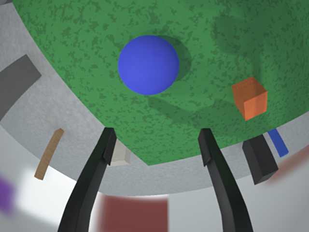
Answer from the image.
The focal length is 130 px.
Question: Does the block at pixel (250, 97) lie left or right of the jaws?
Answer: right

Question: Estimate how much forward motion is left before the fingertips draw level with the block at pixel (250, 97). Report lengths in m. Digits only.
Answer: 0.042

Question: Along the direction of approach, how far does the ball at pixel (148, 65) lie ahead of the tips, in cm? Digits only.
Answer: 1.7

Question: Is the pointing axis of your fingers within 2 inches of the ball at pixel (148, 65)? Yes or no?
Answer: No.

